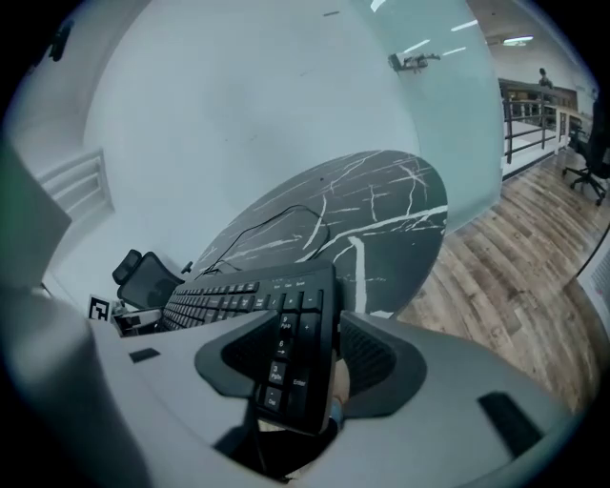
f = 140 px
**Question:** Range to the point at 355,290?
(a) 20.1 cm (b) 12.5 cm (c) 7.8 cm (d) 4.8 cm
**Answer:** (b)

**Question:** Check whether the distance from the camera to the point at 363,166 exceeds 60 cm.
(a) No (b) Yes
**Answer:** (a)

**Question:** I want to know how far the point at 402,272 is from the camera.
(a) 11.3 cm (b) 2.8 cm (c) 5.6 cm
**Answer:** (a)

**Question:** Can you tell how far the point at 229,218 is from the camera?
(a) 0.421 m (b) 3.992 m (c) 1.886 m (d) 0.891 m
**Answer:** (d)

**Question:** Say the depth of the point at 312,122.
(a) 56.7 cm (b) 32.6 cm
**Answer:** (a)

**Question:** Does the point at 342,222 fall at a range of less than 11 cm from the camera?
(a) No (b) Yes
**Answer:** (a)

